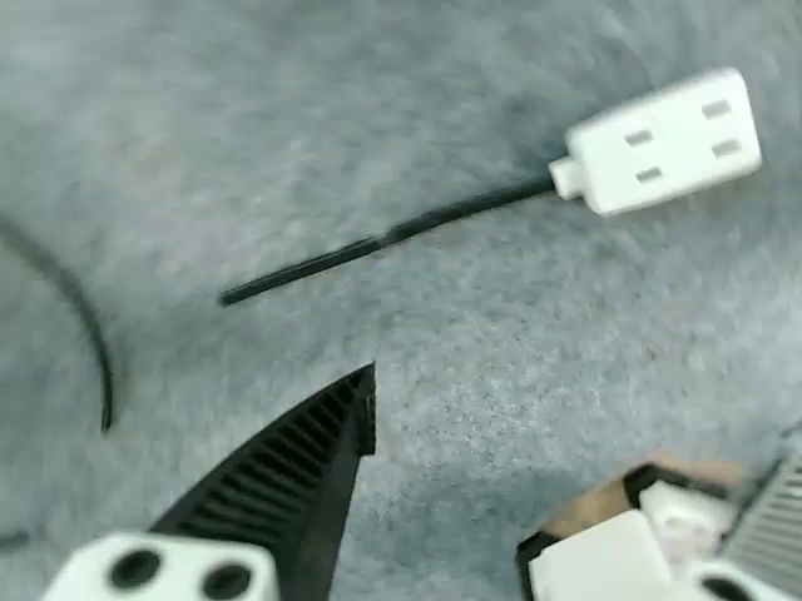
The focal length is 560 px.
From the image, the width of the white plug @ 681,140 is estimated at 3 cm.
